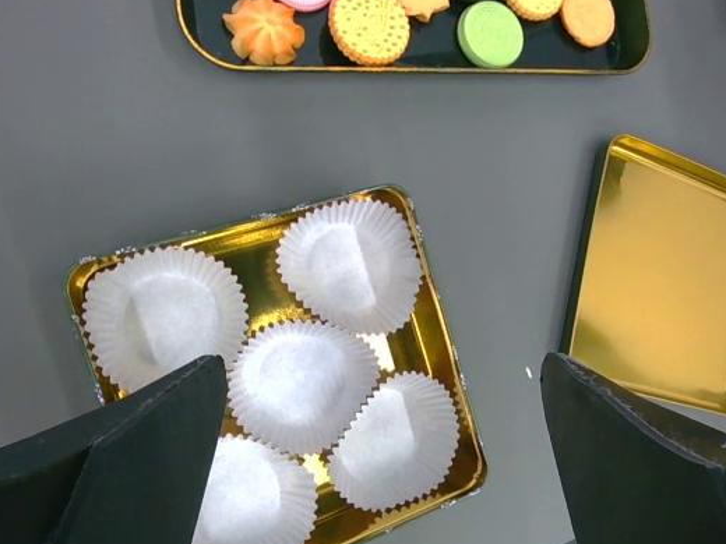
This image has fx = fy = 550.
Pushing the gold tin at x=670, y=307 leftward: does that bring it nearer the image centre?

Yes.

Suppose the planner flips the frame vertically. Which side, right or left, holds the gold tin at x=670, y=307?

Right.

